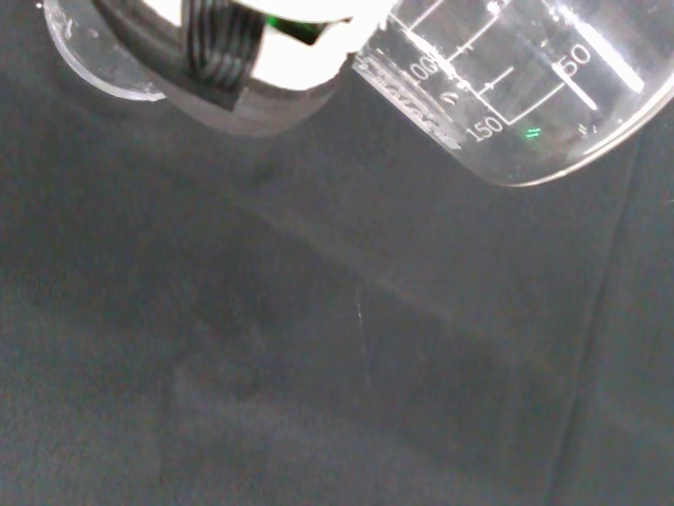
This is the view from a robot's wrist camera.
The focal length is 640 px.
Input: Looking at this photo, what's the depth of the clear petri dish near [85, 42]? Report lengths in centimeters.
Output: 23.0
